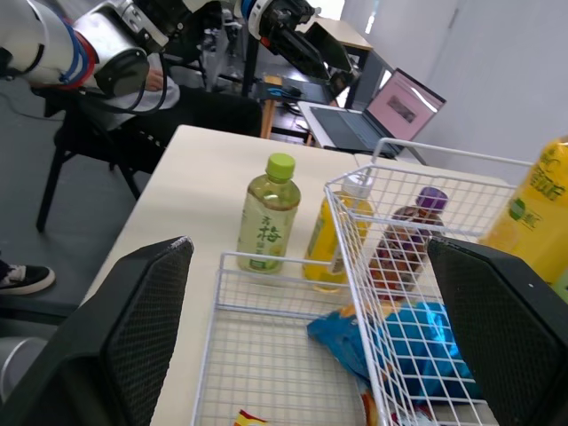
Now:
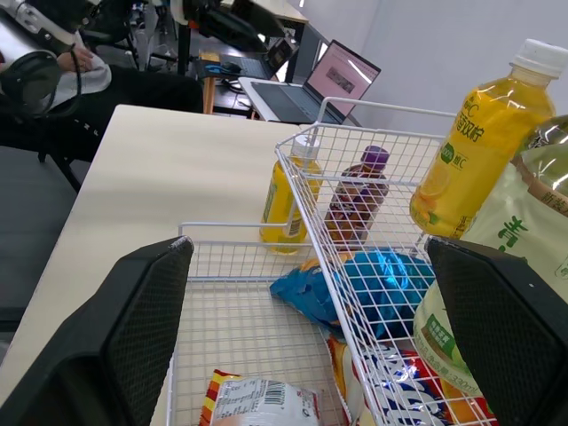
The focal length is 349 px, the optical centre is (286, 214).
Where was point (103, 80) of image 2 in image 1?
[172, 98]
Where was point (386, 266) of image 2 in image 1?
[435, 328]
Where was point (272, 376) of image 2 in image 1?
[298, 425]
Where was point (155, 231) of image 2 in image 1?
[200, 253]
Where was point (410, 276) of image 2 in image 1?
hidden
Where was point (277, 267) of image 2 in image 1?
[317, 305]
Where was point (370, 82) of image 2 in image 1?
[433, 113]
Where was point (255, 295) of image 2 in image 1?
[290, 333]
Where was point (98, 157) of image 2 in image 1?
[156, 175]
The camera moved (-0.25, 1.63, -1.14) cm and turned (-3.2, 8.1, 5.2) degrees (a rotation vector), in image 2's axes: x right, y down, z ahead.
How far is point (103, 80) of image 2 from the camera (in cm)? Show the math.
Same point in image 1: (172, 98)
Lens distortion: small
Corrected for the turn = (172, 98) rotated by (3.2, -8.1, -5.2) degrees = (99, 82)
Disparity in x = 99 − 103 = -4 px, too small to triangulate
Depth by eye ≈ 111.2 cm
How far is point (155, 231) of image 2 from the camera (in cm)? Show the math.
Same point in image 1: (200, 253)
Lens distortion: small
Corrected for the turn = (200, 253) rotated by (3.2, -8.1, -5.2) degrees = (149, 245)
Disparity in y = 245 − 231 = 14 px
Pixels from centre = 245 − 214 = 31 px
Depth = (focal length × move down − pixels from centre × move ahead) ÷ disparity = (349 × 1.63 − 31 × (-1.14)) ÷ 14 = (568.87 − (-35.34)) ÷ 14 = 604.21 ÷ 14 = 43.2 cm
